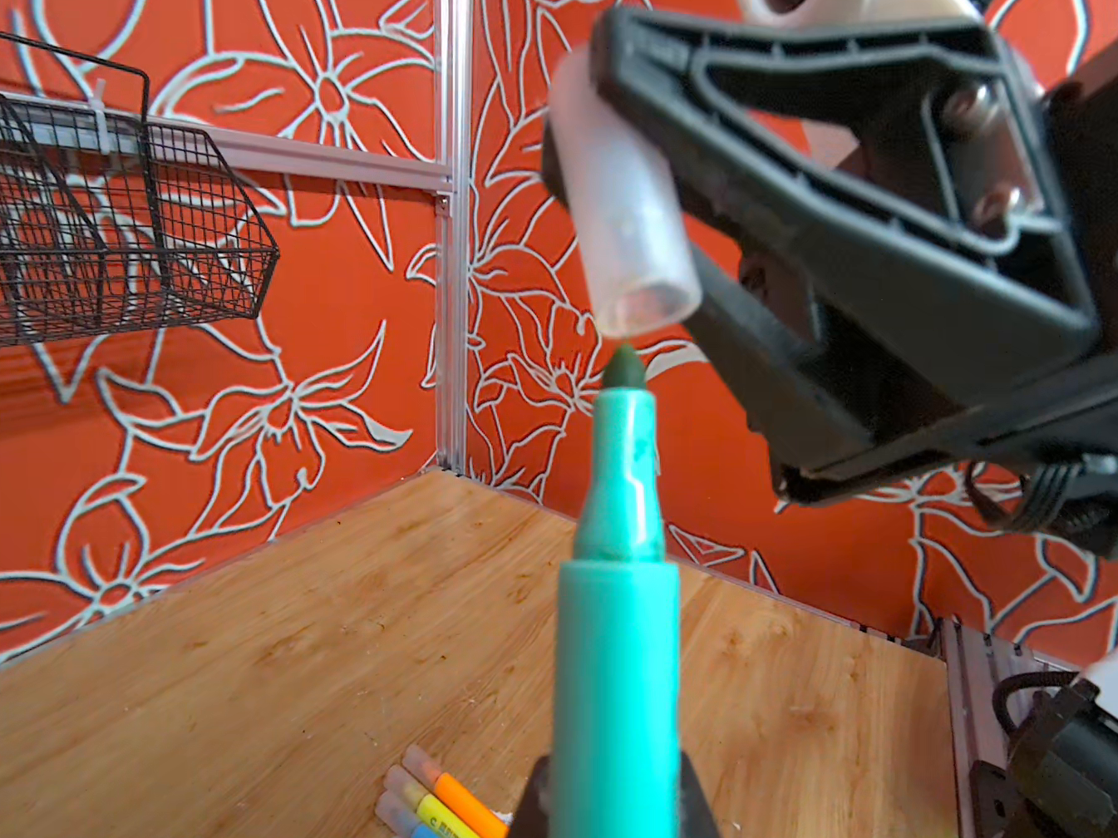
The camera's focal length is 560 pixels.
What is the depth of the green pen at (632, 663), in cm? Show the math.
Real size ≈ 1.4 cm
Edges: (555, 662), (677, 665)
Size in pixels = √((677 - 555)² + (665 - 662)²) = 122 px
Distance from the camera = focal length × real size / size in pixels = 560 × 1.4 / 122 = 6.4 cm
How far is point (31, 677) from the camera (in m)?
0.45
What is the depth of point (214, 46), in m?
0.51
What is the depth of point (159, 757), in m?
0.40
